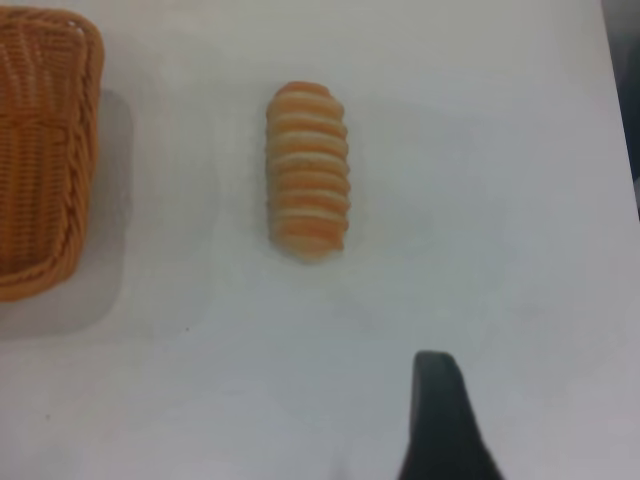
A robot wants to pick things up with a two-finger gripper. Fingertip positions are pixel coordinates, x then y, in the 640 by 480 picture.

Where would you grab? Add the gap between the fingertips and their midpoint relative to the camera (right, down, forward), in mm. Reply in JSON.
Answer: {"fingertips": [[252, 173], [358, 175]], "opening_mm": 84, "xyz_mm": [-7, -55, 477]}

